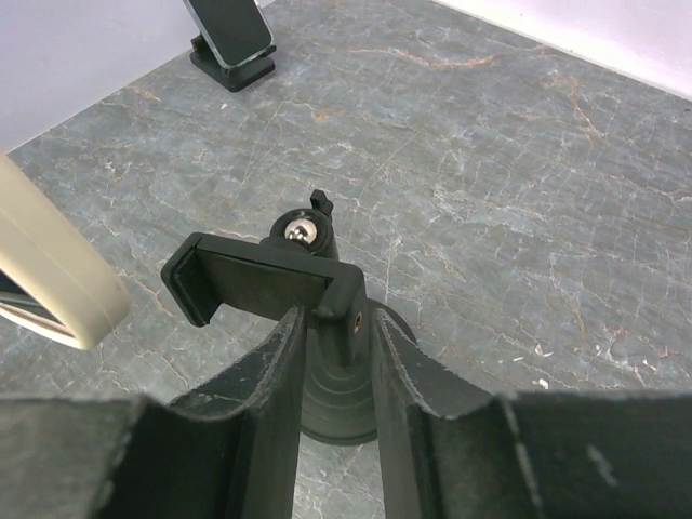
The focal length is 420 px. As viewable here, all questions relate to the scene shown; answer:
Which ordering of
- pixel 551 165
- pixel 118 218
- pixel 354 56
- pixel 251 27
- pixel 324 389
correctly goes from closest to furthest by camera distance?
1. pixel 324 389
2. pixel 551 165
3. pixel 118 218
4. pixel 251 27
5. pixel 354 56

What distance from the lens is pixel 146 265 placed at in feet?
1.302

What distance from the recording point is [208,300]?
16.9 cm

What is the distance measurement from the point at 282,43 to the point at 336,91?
0.137m

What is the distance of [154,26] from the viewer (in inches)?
24.17

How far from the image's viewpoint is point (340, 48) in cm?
55.1

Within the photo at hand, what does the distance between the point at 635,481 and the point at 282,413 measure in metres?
0.067

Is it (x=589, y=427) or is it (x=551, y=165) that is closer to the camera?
(x=589, y=427)

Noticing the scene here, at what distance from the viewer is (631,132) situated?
1.367ft

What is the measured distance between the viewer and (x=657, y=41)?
448 mm

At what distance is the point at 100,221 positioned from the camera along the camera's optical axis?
434 millimetres

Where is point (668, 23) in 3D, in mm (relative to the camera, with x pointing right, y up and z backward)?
(335, 245, -433)

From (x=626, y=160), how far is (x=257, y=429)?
1.492ft

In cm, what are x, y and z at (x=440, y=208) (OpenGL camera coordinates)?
(9.0, 4.9, -39.3)

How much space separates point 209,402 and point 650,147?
0.478 m

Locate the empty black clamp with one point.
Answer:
(260, 283)

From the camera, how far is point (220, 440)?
0.046 m

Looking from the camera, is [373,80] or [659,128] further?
[373,80]
